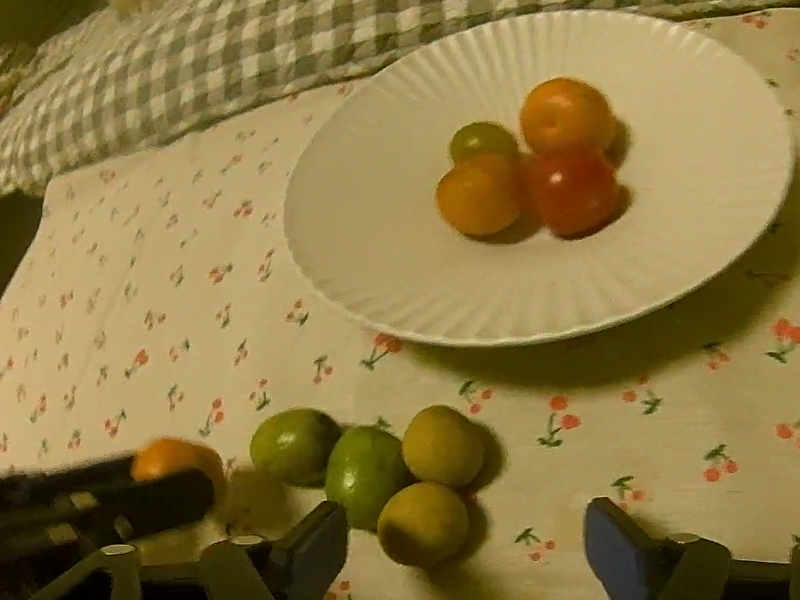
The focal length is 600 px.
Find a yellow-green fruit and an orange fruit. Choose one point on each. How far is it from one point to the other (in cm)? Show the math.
Yellow-green fruit: pixel (443, 449), depth ≈ 18.7 cm
Orange fruit: pixel (562, 114), depth ≈ 23.2 cm
Gap in the image plane ≈ 14.0 cm
Depth gap = 23.2 - 18.7 = 4.5 cm
Straight-line distance = √(gap in the image plane² + depth gap²) = √(14.0² + 4.5²) = 14.7 cm
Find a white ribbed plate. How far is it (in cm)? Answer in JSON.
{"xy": [704, 171], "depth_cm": 21.5}
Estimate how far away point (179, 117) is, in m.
0.395
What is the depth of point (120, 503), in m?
0.137
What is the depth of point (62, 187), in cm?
42.3
